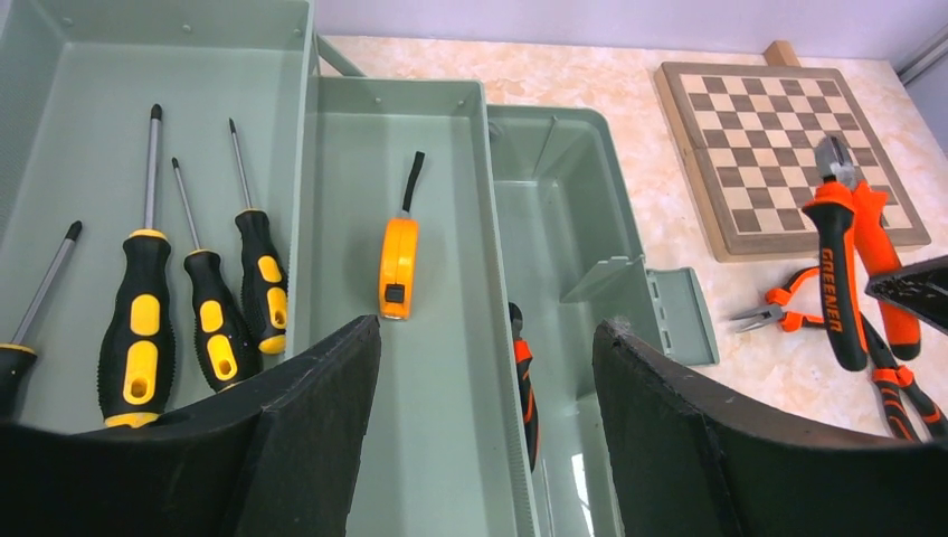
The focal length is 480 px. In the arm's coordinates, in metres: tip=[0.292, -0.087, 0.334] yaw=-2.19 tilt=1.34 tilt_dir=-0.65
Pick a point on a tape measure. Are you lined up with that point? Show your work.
Tape measure: pixel (399, 246)
Where the gripper would land if lowered straight down: (436, 426)
Error right in the picture: about -0.032 m
Error up in the picture: about 0.100 m
Picture right, in the arm's axes = (cos(yaw), sin(yaw)) = (cos(-2.19), sin(-2.19)) = (-0.580, -0.814)
Picture up, in the arm's axes = (-sin(yaw), cos(yaw)) = (0.814, -0.580)
Move = error right * picture right + error up * picture up = -0.032 * (-0.580, -0.814) + 0.100 * (0.814, -0.580) = (0.100, -0.032) m
Goal = tip + move = (0.292, -0.087) + (0.100, -0.032) = (0.392, -0.119) m
Length of the move = sqrt(0.100^2 + (-0.032)^2) = 0.105 m
Lined up (within 0.02 m)? 0.105 >= 0.02, so no
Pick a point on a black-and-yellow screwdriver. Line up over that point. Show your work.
Black-and-yellow screwdriver: pixel (136, 357)
Where the gripper would land if lowered straight down: (436, 426)
Error right in the picture: about -0.146 m
Error up in the picture: about 0.012 m
Picture right, in the arm's axes = (cos(yaw), sin(yaw)) = (cos(-2.19), sin(-2.19)) = (-0.580, -0.814)
Picture up, in the arm's axes = (-sin(yaw), cos(yaw)) = (0.814, -0.580)
Move = error right * picture right + error up * picture up = -0.146 * (-0.580, -0.814) + 0.012 * (0.814, -0.580) = (0.094, 0.112) m
Goal = tip + move = (0.292, -0.087) + (0.094, 0.112) = (0.386, 0.025) m
Length of the move = sqrt(0.094^2 + 0.112^2) = 0.146 m
Lined up before moving (within 0.02 m)? 0.146 >= 0.02, so no
